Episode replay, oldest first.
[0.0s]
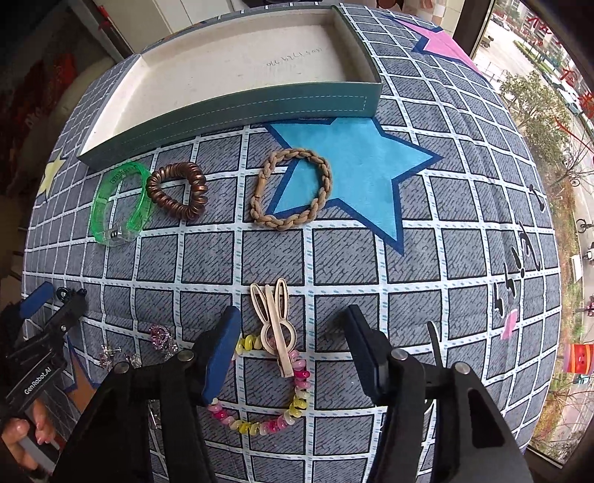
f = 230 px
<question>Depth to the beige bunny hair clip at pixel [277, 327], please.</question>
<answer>~12.0 centimetres</answer>
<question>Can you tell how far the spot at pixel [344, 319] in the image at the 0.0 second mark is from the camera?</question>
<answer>~11.6 centimetres</answer>
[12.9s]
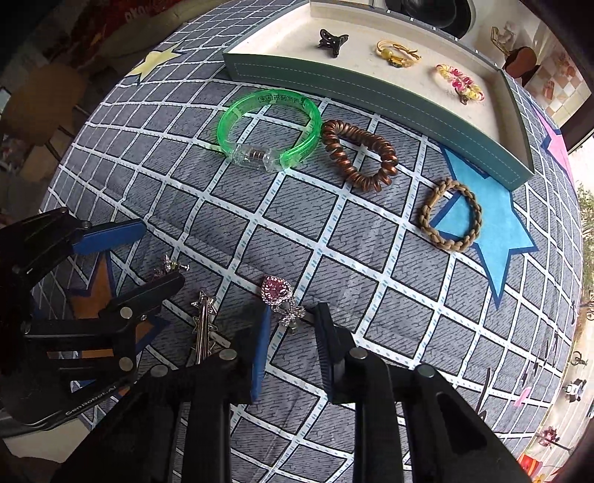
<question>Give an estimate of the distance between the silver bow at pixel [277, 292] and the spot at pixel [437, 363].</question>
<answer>~11.5 centimetres</answer>
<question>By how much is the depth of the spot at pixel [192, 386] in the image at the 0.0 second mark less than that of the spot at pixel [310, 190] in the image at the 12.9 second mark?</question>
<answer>7.8 centimetres</answer>
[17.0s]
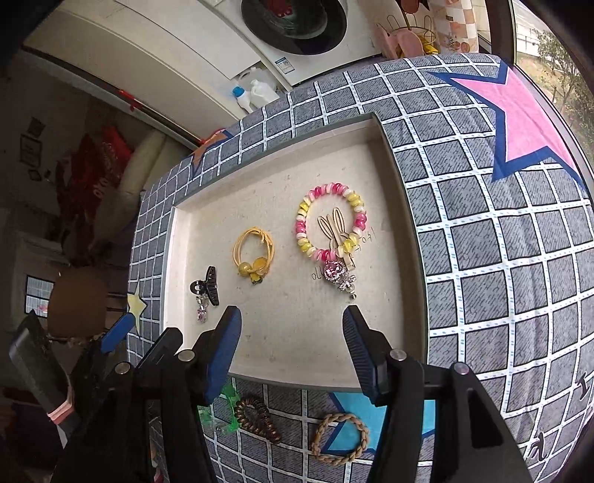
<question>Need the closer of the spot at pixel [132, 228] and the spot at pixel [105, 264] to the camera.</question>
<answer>the spot at pixel [132, 228]</answer>
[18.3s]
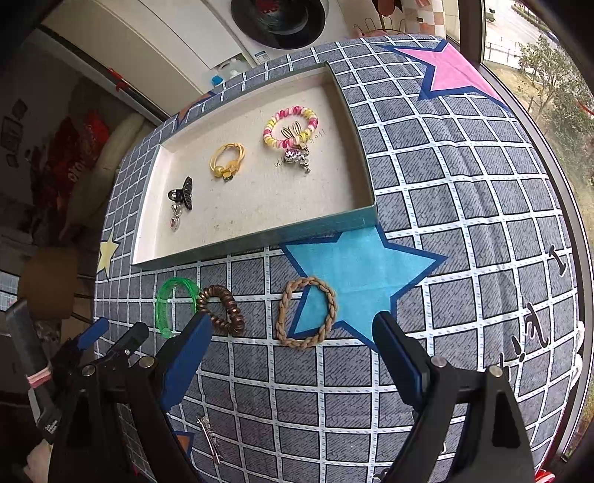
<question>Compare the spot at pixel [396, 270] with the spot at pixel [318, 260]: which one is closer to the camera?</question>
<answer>the spot at pixel [396, 270]</answer>
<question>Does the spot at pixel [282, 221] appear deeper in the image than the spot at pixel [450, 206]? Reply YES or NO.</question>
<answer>YES</answer>
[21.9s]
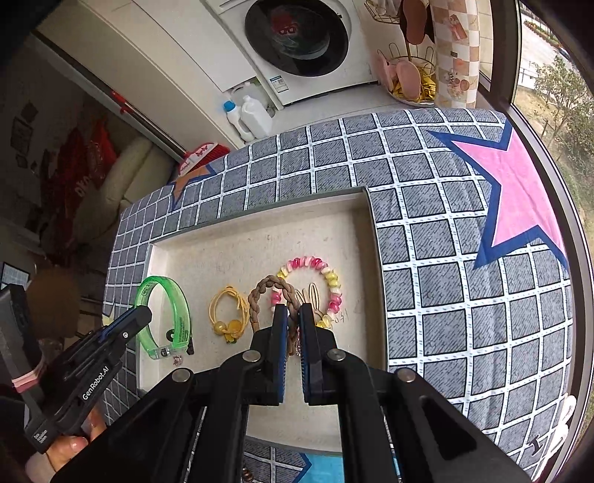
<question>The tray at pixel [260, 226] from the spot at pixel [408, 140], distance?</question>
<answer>~18.9 centimetres</answer>
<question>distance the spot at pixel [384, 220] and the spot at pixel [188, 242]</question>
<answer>~23.3 centimetres</answer>
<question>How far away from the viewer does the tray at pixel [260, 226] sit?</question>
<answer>~23.9 centimetres</answer>
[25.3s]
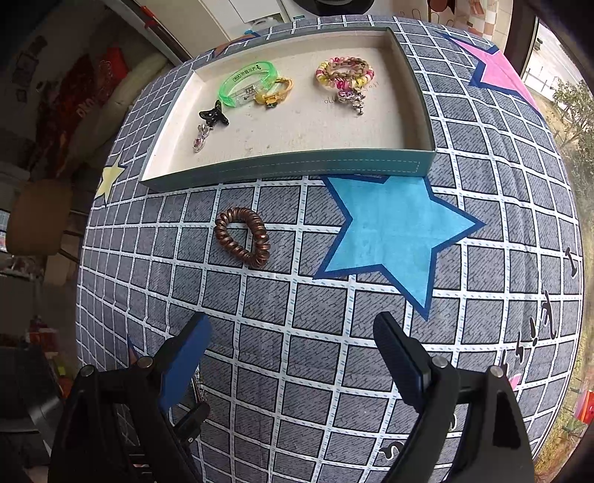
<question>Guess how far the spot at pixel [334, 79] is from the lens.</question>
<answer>~16.8 centimetres</answer>
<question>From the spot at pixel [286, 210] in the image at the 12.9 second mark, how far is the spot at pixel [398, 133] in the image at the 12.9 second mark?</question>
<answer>~10.9 centimetres</answer>
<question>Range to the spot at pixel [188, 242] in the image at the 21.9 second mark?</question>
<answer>~27.6 centimetres</answer>
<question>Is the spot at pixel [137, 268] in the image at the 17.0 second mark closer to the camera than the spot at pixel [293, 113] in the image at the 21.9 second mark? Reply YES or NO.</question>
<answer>YES</answer>
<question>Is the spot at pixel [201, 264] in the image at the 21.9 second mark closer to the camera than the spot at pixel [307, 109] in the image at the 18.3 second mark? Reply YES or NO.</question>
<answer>NO</answer>
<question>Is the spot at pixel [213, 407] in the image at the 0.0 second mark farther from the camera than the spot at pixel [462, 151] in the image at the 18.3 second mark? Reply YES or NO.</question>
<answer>NO</answer>
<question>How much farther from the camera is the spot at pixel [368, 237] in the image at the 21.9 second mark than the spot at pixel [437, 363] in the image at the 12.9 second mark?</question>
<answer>7.7 centimetres</answer>
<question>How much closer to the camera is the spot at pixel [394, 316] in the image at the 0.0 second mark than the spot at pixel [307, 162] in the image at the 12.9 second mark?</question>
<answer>2.5 centimetres</answer>
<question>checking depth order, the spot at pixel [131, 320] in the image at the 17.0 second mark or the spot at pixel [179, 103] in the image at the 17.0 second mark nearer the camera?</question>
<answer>the spot at pixel [131, 320] in the image at the 17.0 second mark</answer>
